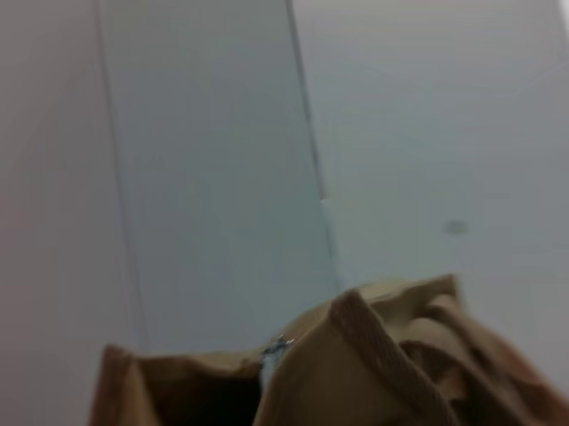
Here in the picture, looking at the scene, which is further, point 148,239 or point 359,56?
point 359,56

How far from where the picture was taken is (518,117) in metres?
0.828

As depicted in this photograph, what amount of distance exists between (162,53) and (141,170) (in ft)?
0.570

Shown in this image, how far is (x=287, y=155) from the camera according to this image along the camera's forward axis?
3.112 feet

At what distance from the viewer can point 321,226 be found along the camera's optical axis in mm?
981

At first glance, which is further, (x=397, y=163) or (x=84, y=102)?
(x=397, y=163)

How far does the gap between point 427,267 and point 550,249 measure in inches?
7.10

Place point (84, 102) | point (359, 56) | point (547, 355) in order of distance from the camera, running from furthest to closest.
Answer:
1. point (359, 56)
2. point (547, 355)
3. point (84, 102)

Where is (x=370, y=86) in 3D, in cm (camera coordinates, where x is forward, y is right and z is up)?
(95.2, 16.1, 22.6)

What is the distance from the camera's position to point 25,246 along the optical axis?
0.539 m

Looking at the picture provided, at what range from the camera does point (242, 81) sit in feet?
2.866

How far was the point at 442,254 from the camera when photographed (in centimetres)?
87.2

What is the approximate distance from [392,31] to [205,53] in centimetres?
33.4

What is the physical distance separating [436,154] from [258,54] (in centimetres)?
34.3

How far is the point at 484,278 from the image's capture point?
0.835 m

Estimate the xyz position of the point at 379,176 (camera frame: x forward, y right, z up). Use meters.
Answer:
(0.939, 0.174, 0.068)

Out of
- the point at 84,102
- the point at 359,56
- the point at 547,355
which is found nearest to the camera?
the point at 84,102

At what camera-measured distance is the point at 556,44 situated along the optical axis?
2.639 feet

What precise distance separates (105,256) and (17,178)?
12.7 centimetres

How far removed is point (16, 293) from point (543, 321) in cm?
68.9

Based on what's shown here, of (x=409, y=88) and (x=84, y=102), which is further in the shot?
(x=409, y=88)

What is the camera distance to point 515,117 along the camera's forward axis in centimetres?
83.2

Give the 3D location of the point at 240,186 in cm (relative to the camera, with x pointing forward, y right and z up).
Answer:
(82.1, -5.8, 4.3)
